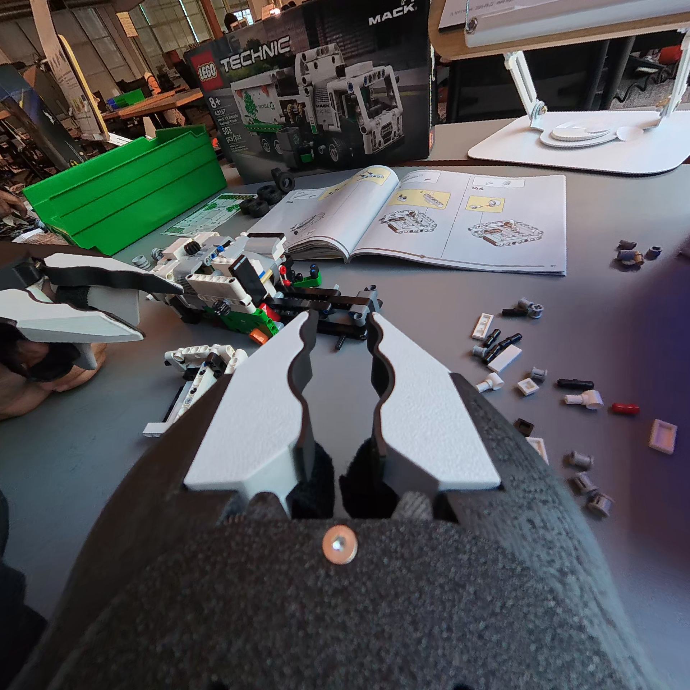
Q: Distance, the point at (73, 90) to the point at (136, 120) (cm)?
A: My estimate is 391.0cm.
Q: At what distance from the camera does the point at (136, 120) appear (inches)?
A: 144.9in from the camera.
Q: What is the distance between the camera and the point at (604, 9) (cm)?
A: About 23.1cm.
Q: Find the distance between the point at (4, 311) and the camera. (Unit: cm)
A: 17.7cm from the camera.
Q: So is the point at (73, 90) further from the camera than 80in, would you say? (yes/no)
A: no
